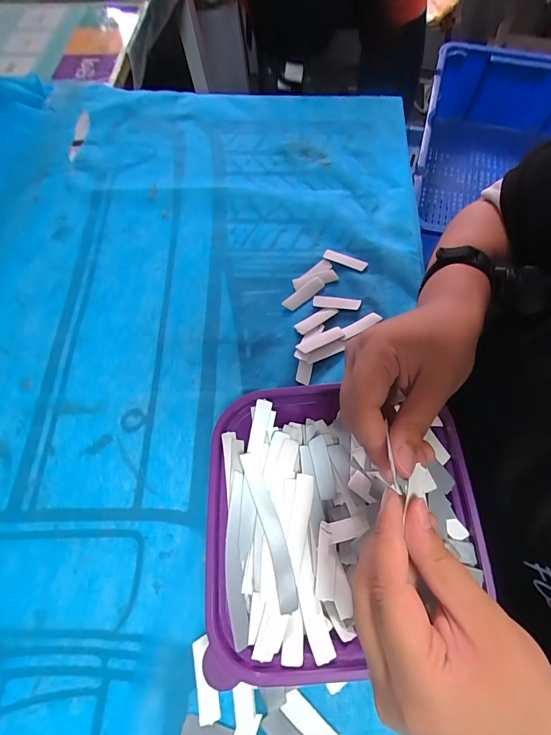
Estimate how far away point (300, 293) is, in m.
0.35
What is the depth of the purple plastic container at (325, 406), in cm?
25.5
